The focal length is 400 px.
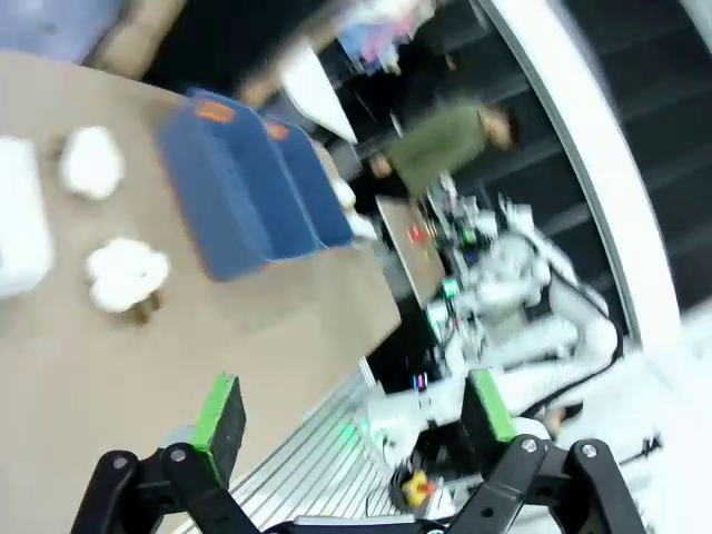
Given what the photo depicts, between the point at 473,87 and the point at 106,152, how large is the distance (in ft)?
11.023

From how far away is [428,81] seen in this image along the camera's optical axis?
2863 mm

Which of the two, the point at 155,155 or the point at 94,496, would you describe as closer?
the point at 94,496

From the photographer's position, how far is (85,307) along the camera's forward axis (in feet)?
1.109

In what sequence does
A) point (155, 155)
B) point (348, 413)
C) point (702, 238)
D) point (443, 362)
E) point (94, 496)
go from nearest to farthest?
point (94, 496) → point (155, 155) → point (348, 413) → point (443, 362) → point (702, 238)

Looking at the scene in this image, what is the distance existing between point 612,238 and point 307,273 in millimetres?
3300

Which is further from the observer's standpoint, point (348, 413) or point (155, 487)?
point (348, 413)

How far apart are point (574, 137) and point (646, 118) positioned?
2.362 feet

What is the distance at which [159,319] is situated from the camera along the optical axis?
1.395ft

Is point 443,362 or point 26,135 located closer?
point 26,135

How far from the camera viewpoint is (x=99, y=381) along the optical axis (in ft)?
1.061

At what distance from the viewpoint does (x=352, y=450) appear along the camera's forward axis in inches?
37.70

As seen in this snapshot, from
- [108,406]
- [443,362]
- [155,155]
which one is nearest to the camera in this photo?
[108,406]

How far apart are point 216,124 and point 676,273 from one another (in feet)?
13.050

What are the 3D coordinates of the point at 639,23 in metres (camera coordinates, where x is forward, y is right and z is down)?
(2.323, 2.408, -2.117)

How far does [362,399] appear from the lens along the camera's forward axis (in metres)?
1.106

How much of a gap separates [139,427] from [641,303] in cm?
401.9

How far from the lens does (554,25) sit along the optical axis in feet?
8.592

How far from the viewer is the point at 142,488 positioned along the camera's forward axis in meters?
0.092

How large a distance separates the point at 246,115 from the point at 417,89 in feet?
8.552

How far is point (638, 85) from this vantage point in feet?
8.313

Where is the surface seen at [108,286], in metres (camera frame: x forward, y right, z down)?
(0.348, -0.245, 0.013)

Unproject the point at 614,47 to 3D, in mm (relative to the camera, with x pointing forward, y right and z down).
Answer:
(2493, 2164, -1887)
